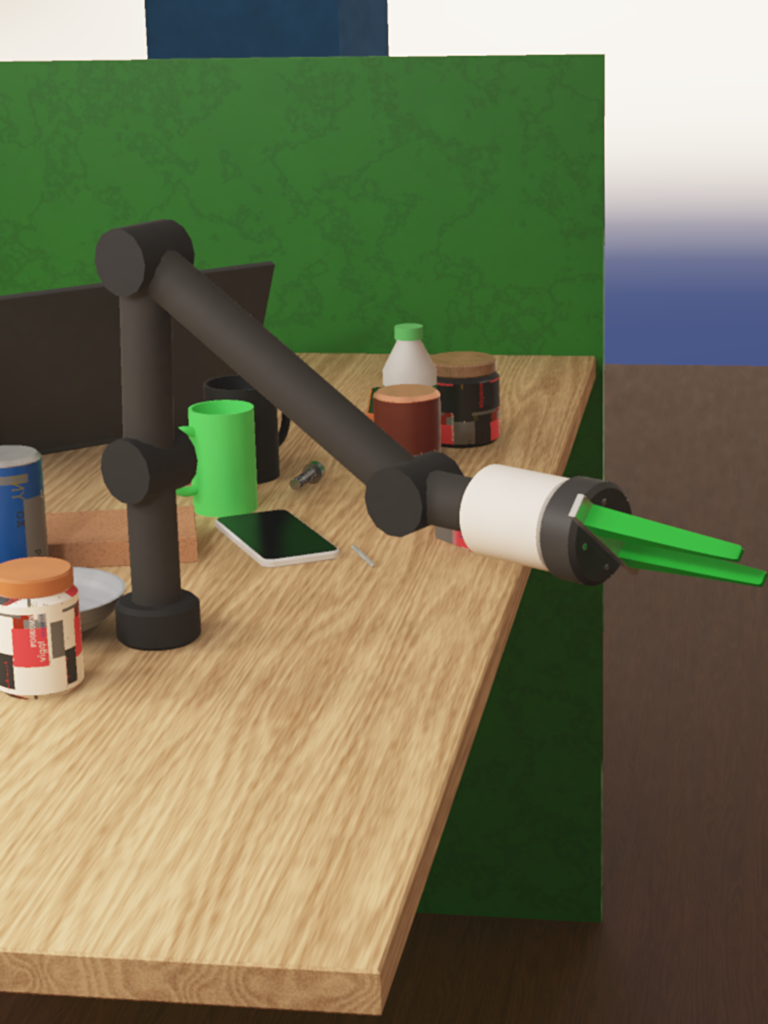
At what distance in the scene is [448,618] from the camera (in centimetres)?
182.8

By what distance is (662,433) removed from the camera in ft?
18.936

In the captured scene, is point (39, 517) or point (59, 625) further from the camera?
point (39, 517)

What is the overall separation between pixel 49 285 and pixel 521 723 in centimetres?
88.7

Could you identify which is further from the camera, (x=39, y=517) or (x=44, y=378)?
(x=44, y=378)

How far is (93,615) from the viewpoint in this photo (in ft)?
5.830

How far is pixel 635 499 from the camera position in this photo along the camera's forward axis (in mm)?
5159

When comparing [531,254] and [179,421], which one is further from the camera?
[531,254]

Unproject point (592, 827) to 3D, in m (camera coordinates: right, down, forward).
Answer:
(0.293, 0.443, 3.020)

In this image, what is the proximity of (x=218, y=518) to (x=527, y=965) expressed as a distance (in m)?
1.096

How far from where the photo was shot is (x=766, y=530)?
488.6 cm

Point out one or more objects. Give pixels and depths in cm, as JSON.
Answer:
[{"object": "bolt", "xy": [309, 475], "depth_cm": 223.3}, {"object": "phone", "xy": [276, 538], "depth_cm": 203.9}]

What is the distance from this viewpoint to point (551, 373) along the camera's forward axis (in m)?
2.738

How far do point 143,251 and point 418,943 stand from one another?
1587mm

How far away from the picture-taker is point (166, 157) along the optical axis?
2.854 metres

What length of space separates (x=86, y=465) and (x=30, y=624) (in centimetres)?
72.3

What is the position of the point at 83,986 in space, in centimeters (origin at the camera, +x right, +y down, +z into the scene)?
(-17.7, 28.0, 127.0)

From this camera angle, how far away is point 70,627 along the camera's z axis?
5.453 ft
